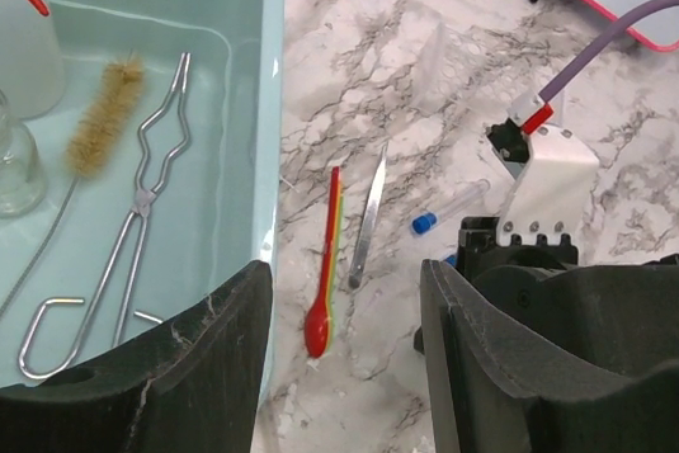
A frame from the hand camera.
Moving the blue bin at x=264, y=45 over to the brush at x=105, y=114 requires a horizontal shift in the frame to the left.
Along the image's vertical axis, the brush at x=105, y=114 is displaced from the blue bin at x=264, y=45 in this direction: down.
